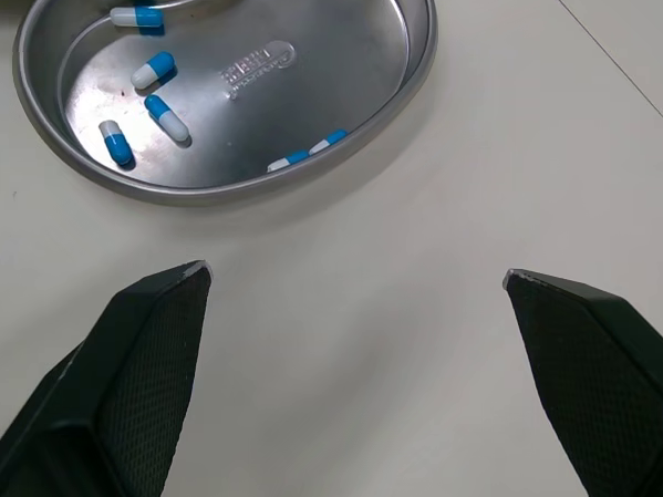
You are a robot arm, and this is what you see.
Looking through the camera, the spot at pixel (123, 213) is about 17 centimetres away.
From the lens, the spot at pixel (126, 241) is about 17 centimetres away.
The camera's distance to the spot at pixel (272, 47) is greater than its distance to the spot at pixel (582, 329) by 13 centimetres.
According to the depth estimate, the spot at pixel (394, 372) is 17 centimetres from the camera.
